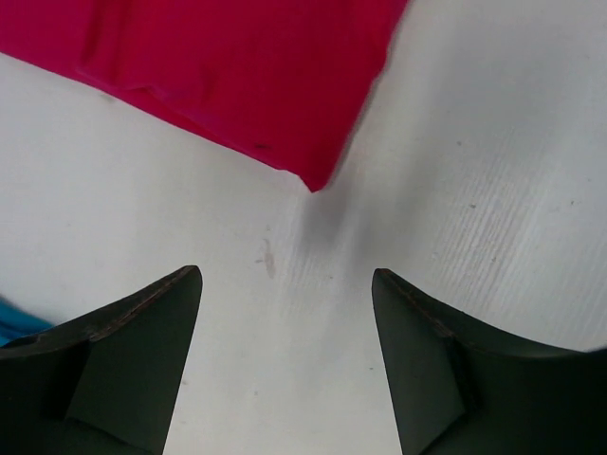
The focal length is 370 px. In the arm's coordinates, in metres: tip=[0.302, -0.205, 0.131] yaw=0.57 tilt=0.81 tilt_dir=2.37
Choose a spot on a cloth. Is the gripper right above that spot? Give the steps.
Cloth: at (268, 78)
Going straight down, the gripper lands at: (329, 242)
Gap right in the image ≈ -0.027 m
Gap up in the image ≈ 0.097 m
Image right, in the arm's axes = (cos(yaw), sin(yaw)) = (cos(0.57), sin(0.57)) = (0.842, 0.540)
Image up, in the arm's axes = (-sin(yaw), cos(yaw)) = (-0.540, 0.842)
Move = gap right × image right + gap up × image up = -0.027 × (0.842, 0.540) + 0.097 × (-0.540, 0.842) = (-0.075, 0.067) m
Target = tip + move = (0.302, -0.205) + (-0.075, 0.067) = (0.227, -0.138) m
Distance to move = √((-0.075)² + 0.067²) = 0.101 m
Lined up (within 0.02 m)? 0.101 ≥ 0.02, so no
